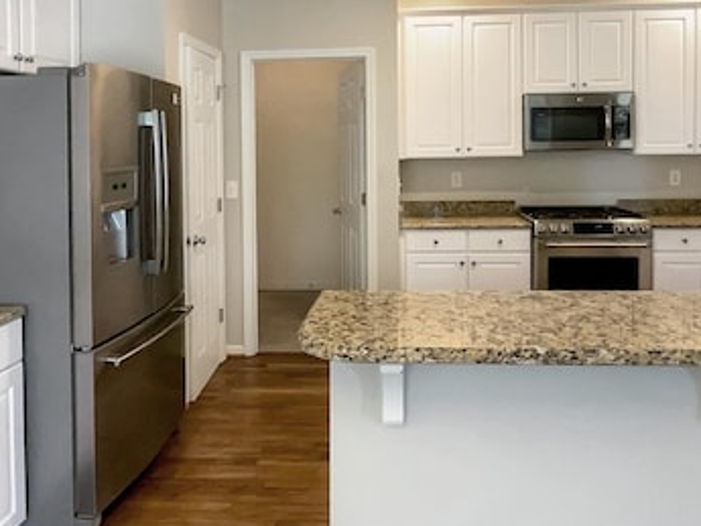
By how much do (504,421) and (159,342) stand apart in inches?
89.0

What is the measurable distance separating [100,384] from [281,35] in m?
3.21

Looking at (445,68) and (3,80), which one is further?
(445,68)

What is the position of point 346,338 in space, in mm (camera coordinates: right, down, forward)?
(-8, 147, 1764)

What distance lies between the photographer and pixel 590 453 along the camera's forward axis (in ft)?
6.32

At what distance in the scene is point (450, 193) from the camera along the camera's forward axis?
665cm

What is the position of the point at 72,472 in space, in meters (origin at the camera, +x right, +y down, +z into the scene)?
(-0.98, 0.74, 3.21)

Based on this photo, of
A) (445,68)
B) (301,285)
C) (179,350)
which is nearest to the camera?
(179,350)

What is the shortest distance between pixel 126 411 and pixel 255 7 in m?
3.19

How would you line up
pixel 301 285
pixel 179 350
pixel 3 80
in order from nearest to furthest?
pixel 3 80 < pixel 179 350 < pixel 301 285

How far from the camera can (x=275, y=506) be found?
3.56 meters

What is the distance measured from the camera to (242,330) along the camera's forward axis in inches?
241

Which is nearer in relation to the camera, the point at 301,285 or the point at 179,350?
the point at 179,350

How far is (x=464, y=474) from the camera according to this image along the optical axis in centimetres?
195

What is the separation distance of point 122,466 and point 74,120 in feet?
4.36

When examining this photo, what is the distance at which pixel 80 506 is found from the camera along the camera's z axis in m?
3.25

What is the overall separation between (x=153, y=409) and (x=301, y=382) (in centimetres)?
173

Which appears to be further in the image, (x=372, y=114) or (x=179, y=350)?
(x=372, y=114)

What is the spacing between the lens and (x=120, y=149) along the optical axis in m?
3.43

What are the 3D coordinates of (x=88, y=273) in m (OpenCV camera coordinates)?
(-0.91, 0.04, 3.18)

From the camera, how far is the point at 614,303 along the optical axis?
2.11 metres

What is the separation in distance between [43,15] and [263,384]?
244cm

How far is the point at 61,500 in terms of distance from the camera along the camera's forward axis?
322 centimetres
